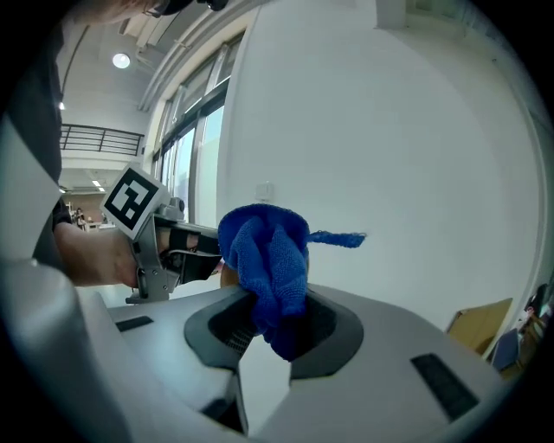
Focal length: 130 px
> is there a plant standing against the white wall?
no
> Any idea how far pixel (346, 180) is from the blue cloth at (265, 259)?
Best guess: 50.6 centimeters.
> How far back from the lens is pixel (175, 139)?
177.0 centimeters.
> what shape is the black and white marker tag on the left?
square
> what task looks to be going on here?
A blue cloth is being handled with grippers.
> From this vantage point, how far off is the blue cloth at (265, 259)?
Maybe 9.4 centimeters.
